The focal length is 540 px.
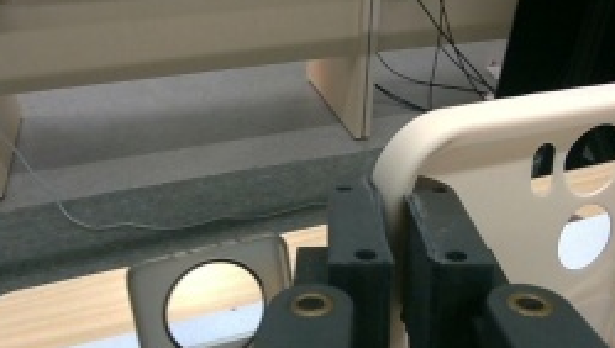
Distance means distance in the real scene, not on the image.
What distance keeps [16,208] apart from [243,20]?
2.897ft

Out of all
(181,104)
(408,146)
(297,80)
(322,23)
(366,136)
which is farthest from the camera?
(297,80)

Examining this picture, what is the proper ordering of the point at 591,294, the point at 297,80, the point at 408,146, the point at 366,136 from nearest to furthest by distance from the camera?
the point at 408,146 < the point at 591,294 < the point at 366,136 < the point at 297,80

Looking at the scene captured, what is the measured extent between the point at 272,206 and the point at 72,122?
3.153ft

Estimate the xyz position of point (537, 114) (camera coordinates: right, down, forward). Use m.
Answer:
(0.052, -0.014, 0.119)

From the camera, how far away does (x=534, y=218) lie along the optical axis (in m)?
0.154

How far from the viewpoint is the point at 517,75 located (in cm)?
156.9

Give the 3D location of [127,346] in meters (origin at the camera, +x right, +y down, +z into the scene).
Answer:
(-0.131, 0.126, 0.398)

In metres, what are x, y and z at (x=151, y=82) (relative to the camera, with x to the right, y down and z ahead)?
(-0.673, -0.399, 2.397)

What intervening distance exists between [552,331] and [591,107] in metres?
0.088

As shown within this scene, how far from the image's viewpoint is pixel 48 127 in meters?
2.082

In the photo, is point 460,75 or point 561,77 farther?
point 460,75

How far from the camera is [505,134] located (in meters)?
0.116

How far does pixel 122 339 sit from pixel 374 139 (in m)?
1.631

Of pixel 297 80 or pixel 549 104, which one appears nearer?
pixel 549 104

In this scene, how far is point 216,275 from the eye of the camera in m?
0.490

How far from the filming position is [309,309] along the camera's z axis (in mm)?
73

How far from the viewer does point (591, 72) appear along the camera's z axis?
1.390 m

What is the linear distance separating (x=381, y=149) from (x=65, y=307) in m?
1.541

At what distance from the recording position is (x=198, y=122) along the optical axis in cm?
209.9

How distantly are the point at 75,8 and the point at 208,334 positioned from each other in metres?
1.320

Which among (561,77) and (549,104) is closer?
(549,104)

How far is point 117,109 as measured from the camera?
7.203 ft
